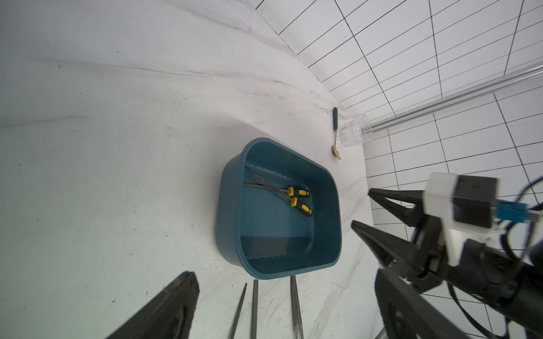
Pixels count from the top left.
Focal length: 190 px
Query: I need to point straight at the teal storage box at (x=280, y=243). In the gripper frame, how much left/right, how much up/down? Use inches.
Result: Move 0.1 inches right and 6.7 inches down.
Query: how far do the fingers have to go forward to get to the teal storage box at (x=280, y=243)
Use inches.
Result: 7.2 inches along the approach axis.
